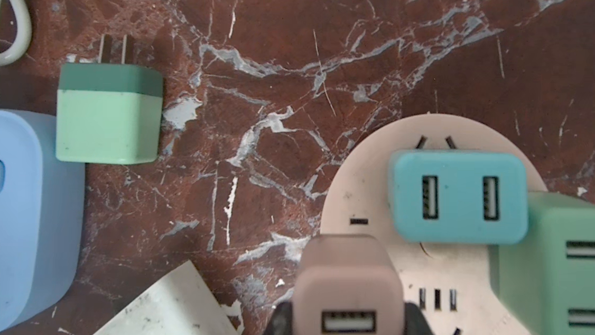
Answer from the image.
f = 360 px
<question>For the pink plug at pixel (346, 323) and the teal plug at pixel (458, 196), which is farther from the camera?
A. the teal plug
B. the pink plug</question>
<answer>A</answer>
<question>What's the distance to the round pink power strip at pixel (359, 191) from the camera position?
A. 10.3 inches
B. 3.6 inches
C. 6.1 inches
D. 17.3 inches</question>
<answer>C</answer>
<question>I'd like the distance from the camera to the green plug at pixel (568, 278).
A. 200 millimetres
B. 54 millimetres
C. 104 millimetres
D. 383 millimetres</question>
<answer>C</answer>
